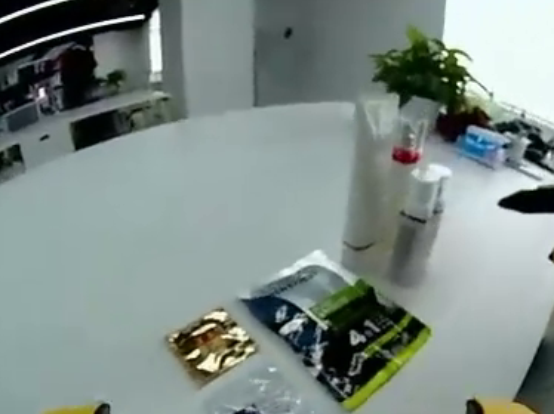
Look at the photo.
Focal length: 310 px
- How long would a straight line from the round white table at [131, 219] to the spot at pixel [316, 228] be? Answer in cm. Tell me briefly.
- About 27.7 centimeters, straight-line.
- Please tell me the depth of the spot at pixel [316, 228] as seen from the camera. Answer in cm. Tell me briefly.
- Depth: 41.0 centimeters.
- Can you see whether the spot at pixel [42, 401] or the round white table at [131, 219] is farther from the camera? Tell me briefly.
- Probably the round white table at [131, 219].
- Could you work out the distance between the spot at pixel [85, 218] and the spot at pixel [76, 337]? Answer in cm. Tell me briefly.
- I get 27.6 centimeters.
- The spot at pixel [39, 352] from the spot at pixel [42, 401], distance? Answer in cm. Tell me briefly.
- Best guess: 6.1 centimeters.
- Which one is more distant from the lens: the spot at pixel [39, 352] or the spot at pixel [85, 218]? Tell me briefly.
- I think the spot at pixel [85, 218].
